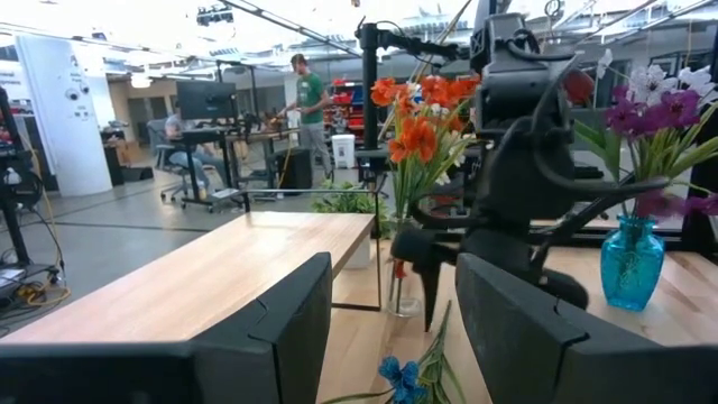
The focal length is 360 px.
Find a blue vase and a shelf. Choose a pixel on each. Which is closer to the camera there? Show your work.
Blue vase: at (634, 264), depth: about 48.7 cm
Shelf: at (226, 269), depth: about 34.3 cm
Depths: 34.3 < 48.7
Closer to the camera: shelf
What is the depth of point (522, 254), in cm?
29.7
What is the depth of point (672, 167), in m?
0.428
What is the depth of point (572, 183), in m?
0.259
